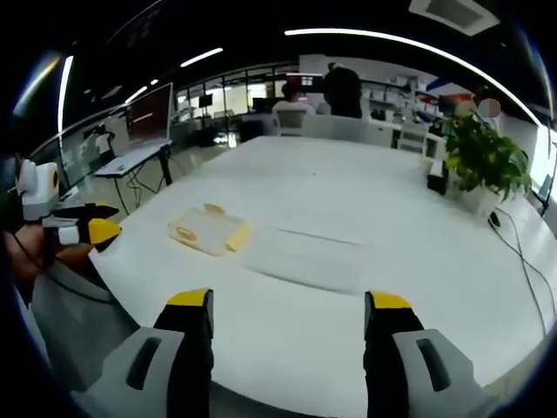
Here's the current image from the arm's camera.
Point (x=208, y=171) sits 674 millimeters from the camera.
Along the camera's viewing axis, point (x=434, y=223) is 355 millimeters out.
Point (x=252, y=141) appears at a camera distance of 1071 millimeters.
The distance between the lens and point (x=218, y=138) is 4604 millimeters.
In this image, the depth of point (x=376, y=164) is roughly 688 millimeters.
